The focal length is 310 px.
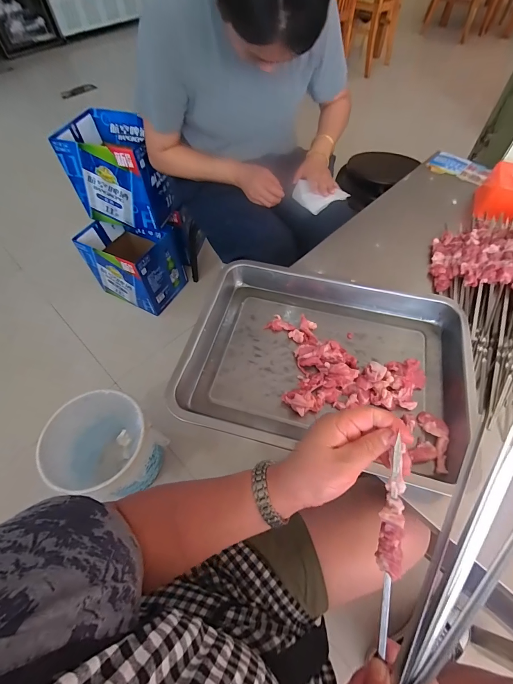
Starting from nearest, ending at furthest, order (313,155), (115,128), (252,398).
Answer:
1. (252,398)
2. (313,155)
3. (115,128)

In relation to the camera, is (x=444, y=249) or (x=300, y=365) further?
(x=444, y=249)

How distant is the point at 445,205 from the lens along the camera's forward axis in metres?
0.648

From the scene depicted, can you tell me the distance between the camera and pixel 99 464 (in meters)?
0.945

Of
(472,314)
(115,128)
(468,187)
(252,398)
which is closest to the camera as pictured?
(252,398)

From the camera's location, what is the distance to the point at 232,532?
11.67 inches

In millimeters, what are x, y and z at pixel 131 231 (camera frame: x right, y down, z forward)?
(-489, -433, 1212)

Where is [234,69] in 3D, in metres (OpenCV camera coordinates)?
(-0.049, -0.604, 0.687)

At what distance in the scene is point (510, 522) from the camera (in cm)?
37.3

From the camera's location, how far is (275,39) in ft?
1.680

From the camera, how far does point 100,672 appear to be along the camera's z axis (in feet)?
0.471

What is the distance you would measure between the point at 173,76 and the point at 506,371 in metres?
0.859

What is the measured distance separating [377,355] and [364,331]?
45mm

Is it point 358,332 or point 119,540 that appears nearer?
point 119,540

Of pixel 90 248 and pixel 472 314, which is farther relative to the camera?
pixel 90 248

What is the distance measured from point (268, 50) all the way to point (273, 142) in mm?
290

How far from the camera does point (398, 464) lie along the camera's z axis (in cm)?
27.3

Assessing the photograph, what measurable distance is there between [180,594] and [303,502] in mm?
223

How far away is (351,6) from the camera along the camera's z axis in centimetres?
191.3

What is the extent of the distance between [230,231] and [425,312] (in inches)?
21.69

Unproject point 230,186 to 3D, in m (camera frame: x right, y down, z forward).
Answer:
(-0.070, -0.417, 0.830)

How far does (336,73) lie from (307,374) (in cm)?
81.7

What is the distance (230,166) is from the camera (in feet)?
2.716
